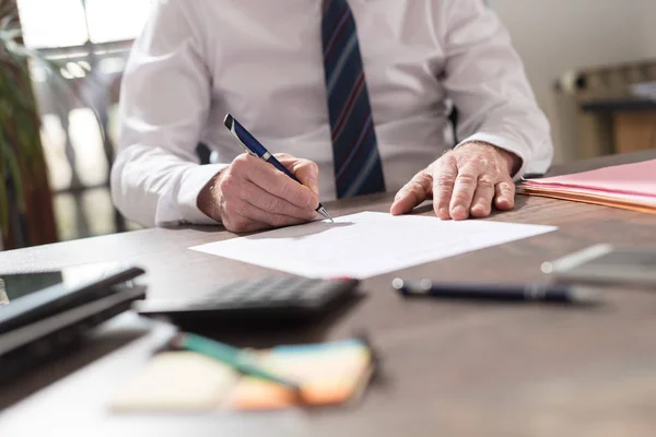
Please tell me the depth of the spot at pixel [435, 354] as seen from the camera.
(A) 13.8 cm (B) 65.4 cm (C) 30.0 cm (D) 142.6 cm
(B) 65.4 cm
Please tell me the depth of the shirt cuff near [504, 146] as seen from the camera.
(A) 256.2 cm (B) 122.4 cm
(B) 122.4 cm
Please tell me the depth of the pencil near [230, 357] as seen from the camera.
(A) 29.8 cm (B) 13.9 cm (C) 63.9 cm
(C) 63.9 cm
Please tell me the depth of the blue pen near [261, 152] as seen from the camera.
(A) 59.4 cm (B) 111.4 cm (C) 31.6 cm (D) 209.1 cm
(B) 111.4 cm
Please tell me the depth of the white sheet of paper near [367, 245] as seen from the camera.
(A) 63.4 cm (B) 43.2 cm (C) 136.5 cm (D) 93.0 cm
(D) 93.0 cm
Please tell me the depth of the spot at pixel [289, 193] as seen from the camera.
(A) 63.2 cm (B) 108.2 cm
(B) 108.2 cm
